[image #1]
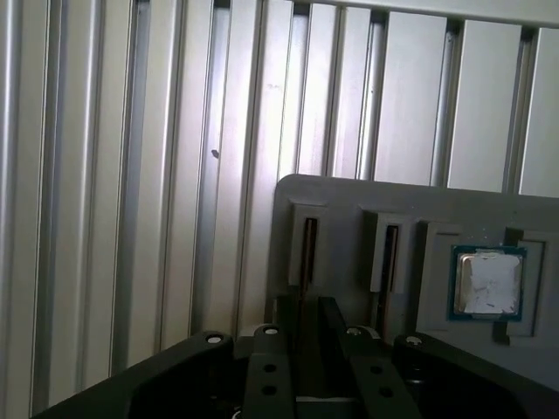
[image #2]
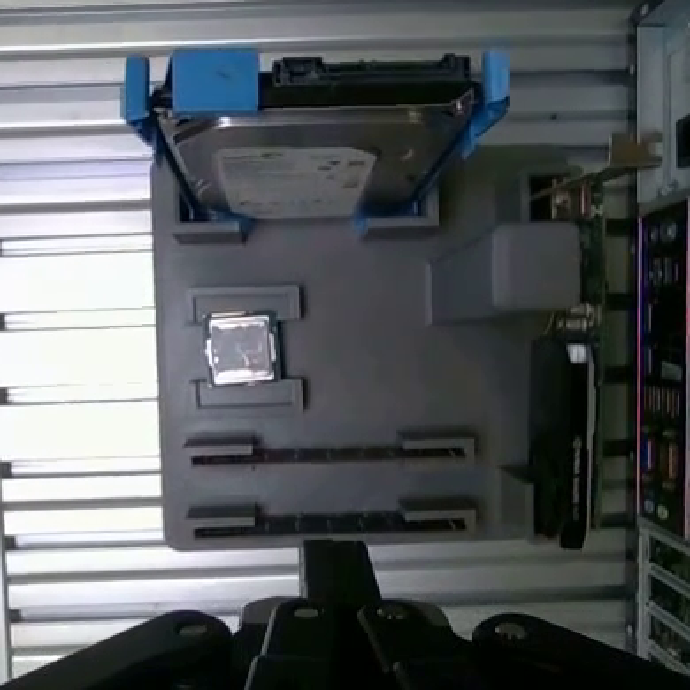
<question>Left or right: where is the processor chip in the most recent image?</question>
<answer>left</answer>
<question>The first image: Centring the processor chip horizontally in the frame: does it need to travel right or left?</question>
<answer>left</answer>
